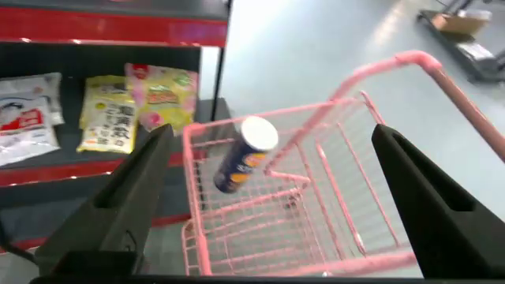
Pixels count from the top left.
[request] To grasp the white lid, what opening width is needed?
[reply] Approx. 69 mm
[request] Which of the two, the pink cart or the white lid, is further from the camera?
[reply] The pink cart
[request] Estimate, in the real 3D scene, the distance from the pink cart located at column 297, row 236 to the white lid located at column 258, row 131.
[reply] Approx. 828 mm
